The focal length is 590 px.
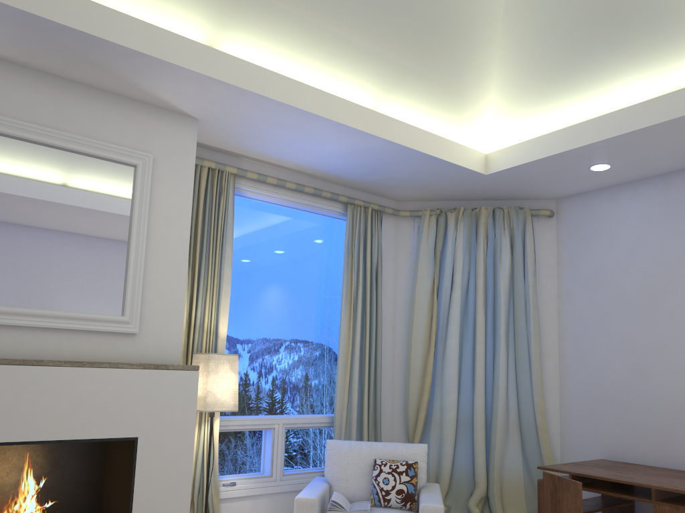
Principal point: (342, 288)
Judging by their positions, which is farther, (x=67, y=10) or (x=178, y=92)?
(x=178, y=92)

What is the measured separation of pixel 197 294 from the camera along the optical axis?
3585 mm

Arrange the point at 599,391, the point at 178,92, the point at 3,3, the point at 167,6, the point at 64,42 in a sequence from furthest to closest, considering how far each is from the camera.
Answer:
the point at 599,391 > the point at 178,92 > the point at 167,6 > the point at 64,42 > the point at 3,3

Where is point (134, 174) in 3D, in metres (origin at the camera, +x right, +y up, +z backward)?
(-1.07, 0.59, -3.05)

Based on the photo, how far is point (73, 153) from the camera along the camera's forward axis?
9.44 ft

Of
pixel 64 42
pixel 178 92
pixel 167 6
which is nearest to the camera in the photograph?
pixel 64 42

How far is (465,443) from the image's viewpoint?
433cm

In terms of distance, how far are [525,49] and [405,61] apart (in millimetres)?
713

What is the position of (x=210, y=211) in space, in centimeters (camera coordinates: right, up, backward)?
(-82, 48, -369)

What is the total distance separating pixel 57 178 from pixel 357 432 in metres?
2.55

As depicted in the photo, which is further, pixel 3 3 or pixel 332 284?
pixel 332 284

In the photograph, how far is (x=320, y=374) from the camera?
4234 mm

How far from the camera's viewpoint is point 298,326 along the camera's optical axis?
4.16m

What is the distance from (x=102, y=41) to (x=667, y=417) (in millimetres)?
3812

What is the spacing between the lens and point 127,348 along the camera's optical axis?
296cm

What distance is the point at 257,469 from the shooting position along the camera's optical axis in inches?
149

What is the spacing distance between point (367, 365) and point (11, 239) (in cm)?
243

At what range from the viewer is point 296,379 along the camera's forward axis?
13.5 feet

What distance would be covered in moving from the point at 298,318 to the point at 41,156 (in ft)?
6.39

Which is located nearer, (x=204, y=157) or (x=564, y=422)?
(x=204, y=157)

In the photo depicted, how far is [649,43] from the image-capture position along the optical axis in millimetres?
3099

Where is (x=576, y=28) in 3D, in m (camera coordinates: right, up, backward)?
(1.27, 1.41, -3.21)

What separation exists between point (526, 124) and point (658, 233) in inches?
44.9
